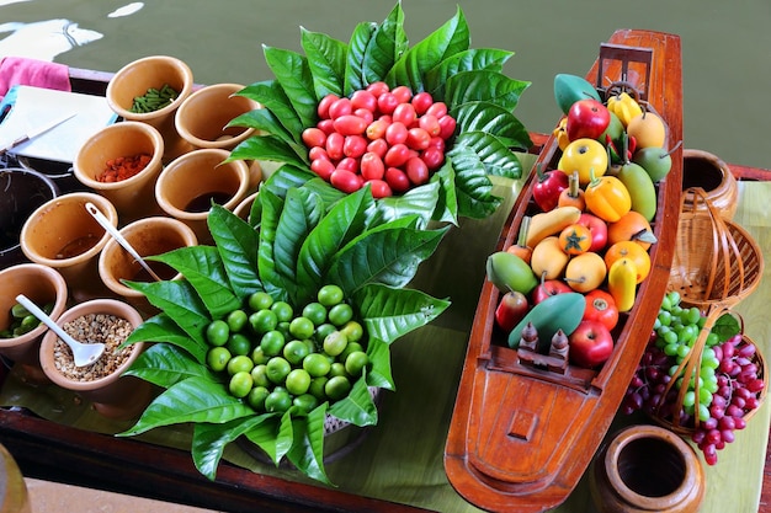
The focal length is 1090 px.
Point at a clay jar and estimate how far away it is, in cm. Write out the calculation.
Pixel: (108, 385)
Opposite edges: (73, 306), (128, 418)
Apparent size = √((128 − 73)² + (418 − 306)²) = 125 px
Physical size ≈ 14.4 cm
Depth = focal length × physical size / apparent size = 1090 × 14.4 / 125 = 125.6 cm
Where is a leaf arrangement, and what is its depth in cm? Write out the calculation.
Pixel: (293, 278)
Opposite edges: (121, 433), (414, 214)
Apparent size = √((414 − 121)² + (433 − 214)²) = 366 px
Physical size ≈ 40.1 cm
Depth = focal length × physical size / apparent size = 1090 × 40.1 / 366 = 119.4 cm
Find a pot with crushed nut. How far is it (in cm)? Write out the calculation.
Pixel: (107, 365)
Opposite edges: (76, 305), (125, 418)
Apparent size = √((125 − 76)² + (418 − 305)²) = 123 px
Physical size ≈ 14.1 cm
Depth = focal length × physical size / apparent size = 1090 × 14.1 / 123 = 125.0 cm
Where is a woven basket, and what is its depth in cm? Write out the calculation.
Pixel: (694, 373)
Opposite edges: (663, 426), (743, 320)
Apparent size = √((743 − 663)² + (426 − 320)²) = 133 px
Physical size ≈ 14.5 cm
Depth = focal length × physical size / apparent size = 1090 × 14.5 / 133 = 118.8 cm
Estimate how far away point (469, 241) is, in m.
1.43
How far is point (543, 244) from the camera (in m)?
1.18
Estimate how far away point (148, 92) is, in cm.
156.5
